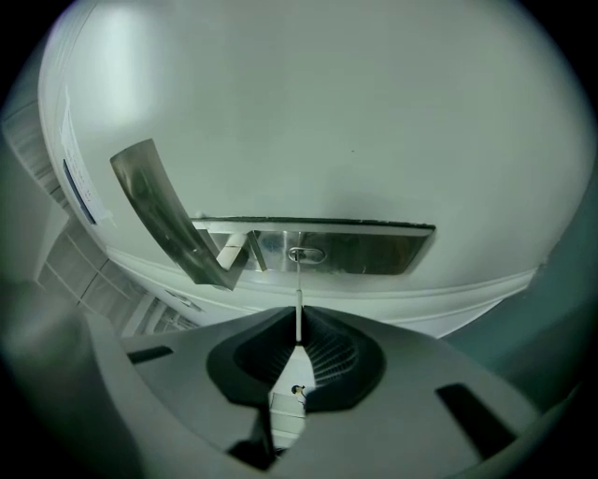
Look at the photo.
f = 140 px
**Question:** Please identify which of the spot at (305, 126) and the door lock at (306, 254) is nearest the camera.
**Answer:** the spot at (305, 126)

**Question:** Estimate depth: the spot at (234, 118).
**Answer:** approx. 0.073 m

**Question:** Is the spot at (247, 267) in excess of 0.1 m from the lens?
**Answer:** yes

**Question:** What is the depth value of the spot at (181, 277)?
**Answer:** approx. 0.262 m

